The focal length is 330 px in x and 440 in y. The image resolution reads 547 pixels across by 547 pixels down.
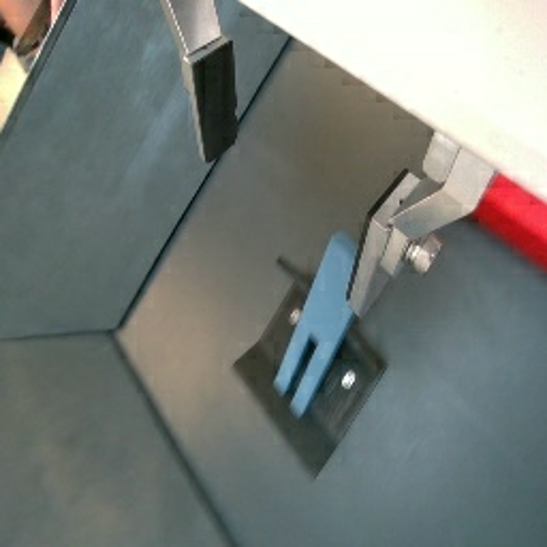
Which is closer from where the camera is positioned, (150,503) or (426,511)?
(426,511)

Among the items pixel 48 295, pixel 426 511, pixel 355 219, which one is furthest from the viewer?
pixel 48 295

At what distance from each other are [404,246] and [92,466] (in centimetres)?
41.2

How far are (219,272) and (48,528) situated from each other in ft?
0.898

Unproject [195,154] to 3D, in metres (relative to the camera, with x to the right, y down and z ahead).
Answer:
(-0.094, -0.116, 0.436)

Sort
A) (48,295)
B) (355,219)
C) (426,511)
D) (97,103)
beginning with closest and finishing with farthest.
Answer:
(426,511) → (355,219) → (97,103) → (48,295)

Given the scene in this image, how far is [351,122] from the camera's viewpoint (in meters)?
0.386

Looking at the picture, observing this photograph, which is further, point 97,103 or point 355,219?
point 97,103

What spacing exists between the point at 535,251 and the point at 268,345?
0.263 meters

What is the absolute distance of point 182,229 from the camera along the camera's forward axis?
0.456m

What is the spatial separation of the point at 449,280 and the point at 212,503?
0.320 m

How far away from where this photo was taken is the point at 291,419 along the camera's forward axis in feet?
1.123

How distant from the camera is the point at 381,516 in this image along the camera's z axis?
1.062 feet

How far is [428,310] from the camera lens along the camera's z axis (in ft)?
1.088

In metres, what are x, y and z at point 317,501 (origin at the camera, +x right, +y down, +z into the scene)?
(0.052, 0.179, 0.347)

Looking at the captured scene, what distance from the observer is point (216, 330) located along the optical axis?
0.417 meters

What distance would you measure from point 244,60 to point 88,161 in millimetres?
217

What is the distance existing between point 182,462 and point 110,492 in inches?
3.22

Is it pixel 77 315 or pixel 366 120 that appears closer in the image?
pixel 366 120

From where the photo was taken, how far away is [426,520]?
30.9cm

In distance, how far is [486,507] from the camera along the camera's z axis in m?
0.294

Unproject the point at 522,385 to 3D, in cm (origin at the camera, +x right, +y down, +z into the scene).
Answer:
(22.8, 7.5, 29.6)

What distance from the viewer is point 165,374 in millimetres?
436
